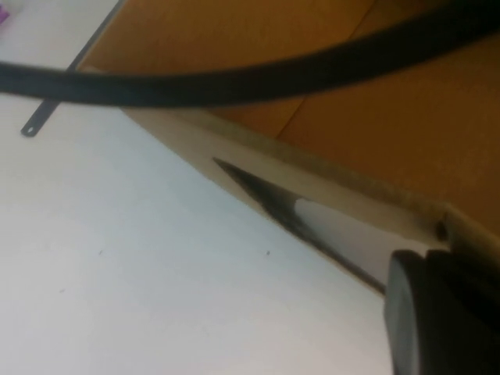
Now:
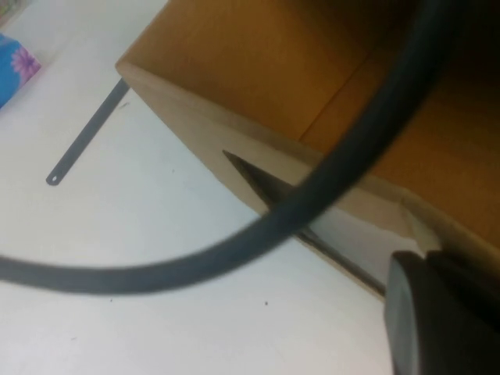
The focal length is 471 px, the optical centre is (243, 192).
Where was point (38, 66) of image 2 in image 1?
[6, 14]
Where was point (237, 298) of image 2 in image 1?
[232, 251]
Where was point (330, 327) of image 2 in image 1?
[331, 279]
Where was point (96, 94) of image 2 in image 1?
[72, 40]
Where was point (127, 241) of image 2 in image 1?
[112, 194]
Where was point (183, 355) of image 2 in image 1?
[177, 309]
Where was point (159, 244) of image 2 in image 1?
[147, 198]
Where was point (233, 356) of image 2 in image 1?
[229, 309]
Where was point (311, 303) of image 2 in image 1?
[311, 255]
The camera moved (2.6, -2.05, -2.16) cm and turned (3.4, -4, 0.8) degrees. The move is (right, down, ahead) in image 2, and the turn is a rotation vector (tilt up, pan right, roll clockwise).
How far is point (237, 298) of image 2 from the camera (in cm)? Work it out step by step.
Same point in image 1: (232, 251)
Lens distortion: small
Without the rotation = (232, 251) rotated by (-3.4, 4, -0.8) degrees = (266, 280)
Parallax in x = 266 − 237 = 29 px
Pixels from centre = 266 − 243 = 23 px
Depth = (focal length × move right − pixels from centre × move ahead) / parallax = (471 × 2.6 − 23 × (-2.16)) / 29 = (1224.6 − (-49.68)) / 29 = 1274.28 / 29 = 43.9 cm
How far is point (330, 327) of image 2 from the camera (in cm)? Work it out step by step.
Same point in image 1: (331, 279)
Lens distortion: small
Without the rotation = (331, 279) rotated by (-3.4, 4, -0.8) degrees = (368, 308)
Parallax in x = 368 − 330 = 38 px
Pixels from centre = 368 − 243 = 125 px
Depth = (focal length × move right − pixels from centre × move ahead) / parallax = (471 × 2.6 − 125 × (-2.16)) / 38 = (1224.6 − (-270)) / 38 = 1494.6 / 38 = 39.3 cm
